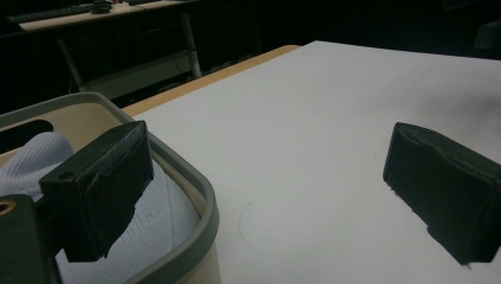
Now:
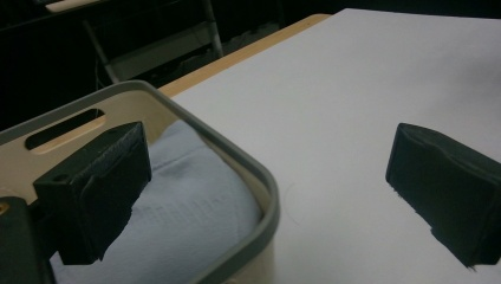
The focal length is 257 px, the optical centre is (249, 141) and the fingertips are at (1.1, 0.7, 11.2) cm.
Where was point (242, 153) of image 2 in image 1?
[185, 163]
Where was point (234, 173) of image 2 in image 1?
[175, 185]
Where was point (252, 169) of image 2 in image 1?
[192, 180]
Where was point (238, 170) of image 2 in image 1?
[179, 183]
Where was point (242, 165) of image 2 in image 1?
[184, 176]
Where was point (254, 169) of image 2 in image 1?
[194, 180]
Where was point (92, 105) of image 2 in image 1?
[39, 116]
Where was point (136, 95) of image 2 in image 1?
[89, 107]
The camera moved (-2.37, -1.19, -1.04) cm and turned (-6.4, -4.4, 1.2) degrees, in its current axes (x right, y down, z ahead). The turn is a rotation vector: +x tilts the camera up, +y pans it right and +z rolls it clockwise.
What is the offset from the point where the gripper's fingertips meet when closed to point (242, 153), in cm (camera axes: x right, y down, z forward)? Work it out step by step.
In image 1: (185, 163)
Lens distortion: small
Corrected for the turn = (185, 163) rotated by (6.4, 4.4, -1.2) degrees = (206, 135)
Parallax in x = 206 - 242 = -36 px
Pixels from centre = 206 - 249 = -43 px
Depth = (focal length * move right - pixels from centre * move ahead) / parallax = (257 * (-2.37) - (-43) * (-1.04)) / (-36) = (-609.09 - 44.72) / (-36) = -653.81 / (-36) = 18.2 cm
Right of the camera = (x - centre x) * depth / focal length = (242 - 249) * 18.2 / 257 = -0.5 cm
Down from the camera = (y - centre y) * depth / focal length = (153 - 141) * 18.2 / 257 = 0.8 cm
From the fingertips = (right, down, depth) - fingertips = (-0.5, 0.8, 18.2) - (1.1, 0.7, 11.2) = (-1.6, 0.1, 7.0) cm
Would closing now pinch that exact spot? no
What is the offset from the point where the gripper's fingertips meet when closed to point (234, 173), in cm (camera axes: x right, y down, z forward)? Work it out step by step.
In image 1: (175, 185)
Lens distortion: small
Corrected for the turn = (175, 185) rotated by (6.4, 4.4, -1.2) degrees = (197, 157)
Parallax in x = 197 - 234 = -37 px
Pixels from centre = 197 - 249 = -52 px
Depth = (focal length * move right - pixels from centre * move ahead) / parallax = (257 * (-2.37) - (-52) * (-1.04)) / (-37) = (-609.09 - 54.08) / (-37) = -663.17 / (-37) = 17.9 cm
Right of the camera = (x - centre x) * depth / focal length = (234 - 249) * 17.9 / 257 = -1.0 cm
Down from the camera = (y - centre y) * depth / focal length = (173 - 141) * 17.9 / 257 = 2.2 cm
From the fingertips = (right, down, depth) - fingertips = (-1.0, 2.2, 17.9) - (1.1, 0.7, 11.2) = (-2.1, 1.5, 6.7) cm
Would closing now pinch that exact spot? no
